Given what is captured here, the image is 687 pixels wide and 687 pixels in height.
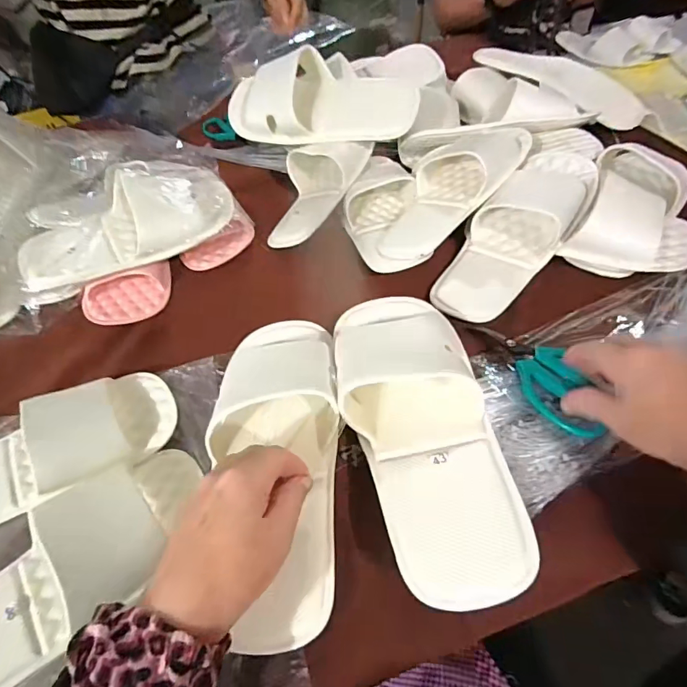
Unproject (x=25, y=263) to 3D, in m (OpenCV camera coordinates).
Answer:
(-0.333, -0.084, 0.471)

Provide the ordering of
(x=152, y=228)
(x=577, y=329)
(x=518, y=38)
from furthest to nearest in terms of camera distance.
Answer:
(x=518, y=38) → (x=152, y=228) → (x=577, y=329)

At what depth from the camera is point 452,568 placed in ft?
0.915

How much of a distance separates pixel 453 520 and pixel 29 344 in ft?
1.540

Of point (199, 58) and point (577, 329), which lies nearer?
point (577, 329)

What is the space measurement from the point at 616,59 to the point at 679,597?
3.738 ft

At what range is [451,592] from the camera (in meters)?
0.269

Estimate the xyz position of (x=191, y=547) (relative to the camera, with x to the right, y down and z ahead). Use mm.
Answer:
(-81, 108, 239)

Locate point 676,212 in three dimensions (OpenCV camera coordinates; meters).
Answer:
(0.386, -0.152, 0.522)

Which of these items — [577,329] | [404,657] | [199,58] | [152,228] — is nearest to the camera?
[404,657]

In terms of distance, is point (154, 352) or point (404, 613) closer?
point (404, 613)

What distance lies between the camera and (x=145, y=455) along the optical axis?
379 millimetres

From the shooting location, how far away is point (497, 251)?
0.504 m

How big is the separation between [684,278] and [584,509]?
289 mm

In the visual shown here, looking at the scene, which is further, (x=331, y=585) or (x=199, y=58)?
(x=199, y=58)

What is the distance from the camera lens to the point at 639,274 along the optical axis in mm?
489

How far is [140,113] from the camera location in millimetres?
762

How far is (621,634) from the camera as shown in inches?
24.21

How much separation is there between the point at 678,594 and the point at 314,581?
56.1cm

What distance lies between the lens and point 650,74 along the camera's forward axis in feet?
3.457

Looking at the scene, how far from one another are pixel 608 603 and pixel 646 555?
0.087m

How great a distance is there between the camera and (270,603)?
29.6 centimetres

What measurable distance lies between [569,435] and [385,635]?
0.205 metres
